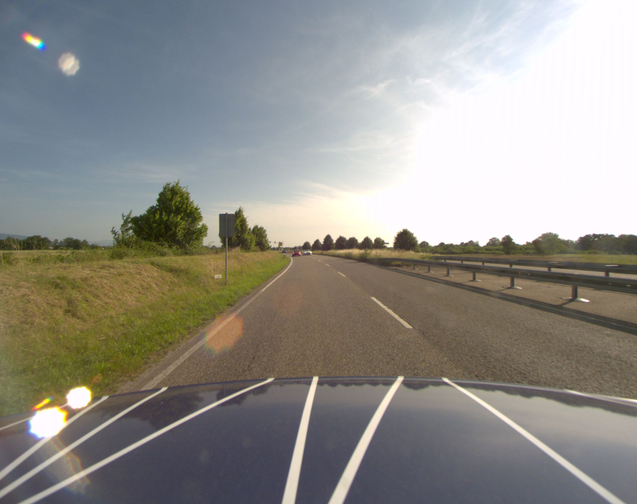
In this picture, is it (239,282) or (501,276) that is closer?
(501,276)

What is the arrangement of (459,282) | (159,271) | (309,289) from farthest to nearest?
(459,282) → (309,289) → (159,271)

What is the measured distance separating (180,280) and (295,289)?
4.26 m

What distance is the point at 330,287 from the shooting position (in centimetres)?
1070

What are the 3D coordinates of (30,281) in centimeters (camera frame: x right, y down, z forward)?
(-590, 61, 510)

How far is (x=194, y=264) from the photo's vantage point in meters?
11.1

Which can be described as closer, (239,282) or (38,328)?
(38,328)

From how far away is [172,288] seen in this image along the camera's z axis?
7889 millimetres

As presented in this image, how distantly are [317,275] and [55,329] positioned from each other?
495 inches

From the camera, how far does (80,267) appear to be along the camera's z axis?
7902 mm

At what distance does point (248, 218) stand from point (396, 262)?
68.1ft

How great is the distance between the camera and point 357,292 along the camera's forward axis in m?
9.27

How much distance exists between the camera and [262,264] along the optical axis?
19.6 meters

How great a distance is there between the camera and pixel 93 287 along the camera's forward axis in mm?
5692

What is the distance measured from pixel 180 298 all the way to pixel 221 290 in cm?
203

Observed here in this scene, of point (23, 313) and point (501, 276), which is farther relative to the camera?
point (501, 276)

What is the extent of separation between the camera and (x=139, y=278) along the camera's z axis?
7.22 metres

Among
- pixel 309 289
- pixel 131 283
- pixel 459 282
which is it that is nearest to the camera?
pixel 131 283

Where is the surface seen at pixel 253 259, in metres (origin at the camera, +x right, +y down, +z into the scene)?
(-5.19, 0.56, 20.00)

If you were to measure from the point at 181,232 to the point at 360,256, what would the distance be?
18.0 metres

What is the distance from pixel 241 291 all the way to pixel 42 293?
200 inches

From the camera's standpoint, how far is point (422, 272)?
15616 millimetres

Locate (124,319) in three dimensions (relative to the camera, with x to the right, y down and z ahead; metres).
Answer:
(-4.02, 1.39, 5.19)
